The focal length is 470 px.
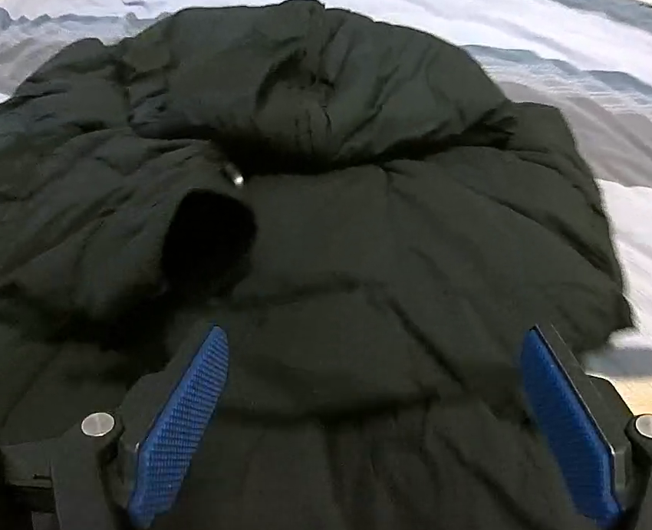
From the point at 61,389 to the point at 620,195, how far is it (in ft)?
1.394

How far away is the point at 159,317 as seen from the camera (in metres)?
0.201

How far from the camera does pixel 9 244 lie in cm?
21.9

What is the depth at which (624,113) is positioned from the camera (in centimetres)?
43.8

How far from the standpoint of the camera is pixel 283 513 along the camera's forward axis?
0.507 ft

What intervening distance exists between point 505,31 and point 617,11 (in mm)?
415

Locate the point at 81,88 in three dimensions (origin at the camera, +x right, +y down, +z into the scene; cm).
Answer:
(-19.5, -12.9, 31.6)

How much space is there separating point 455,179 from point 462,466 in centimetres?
14.1

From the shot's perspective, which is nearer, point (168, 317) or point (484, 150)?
point (168, 317)

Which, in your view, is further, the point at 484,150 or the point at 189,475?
the point at 484,150

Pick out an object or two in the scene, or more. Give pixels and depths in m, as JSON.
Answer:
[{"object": "sleeve cuff", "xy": [209, 236], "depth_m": 0.214}]

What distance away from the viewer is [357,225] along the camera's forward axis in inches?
8.36

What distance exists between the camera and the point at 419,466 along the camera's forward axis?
0.179 meters

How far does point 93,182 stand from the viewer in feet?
0.769

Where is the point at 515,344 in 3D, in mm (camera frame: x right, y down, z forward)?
(81, 36, 192)

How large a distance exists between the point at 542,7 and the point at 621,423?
2.754 feet

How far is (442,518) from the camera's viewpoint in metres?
0.160

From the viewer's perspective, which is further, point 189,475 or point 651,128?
point 651,128
